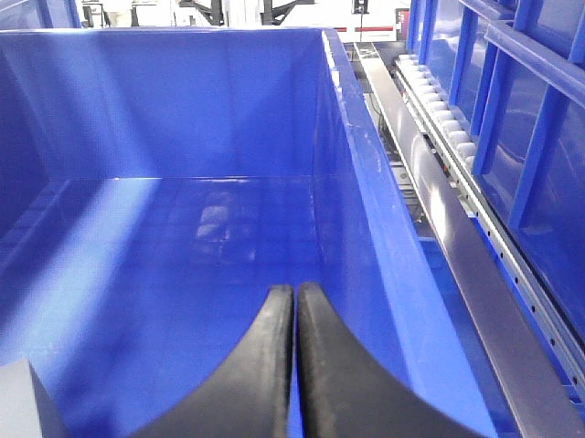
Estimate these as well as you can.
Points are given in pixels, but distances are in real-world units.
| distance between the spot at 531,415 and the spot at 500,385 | 0.9 inches |
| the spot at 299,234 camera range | 17.5 inches |
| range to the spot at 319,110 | 17.2 inches |
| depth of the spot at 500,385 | 11.3 inches |
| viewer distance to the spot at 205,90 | 18.9 inches |
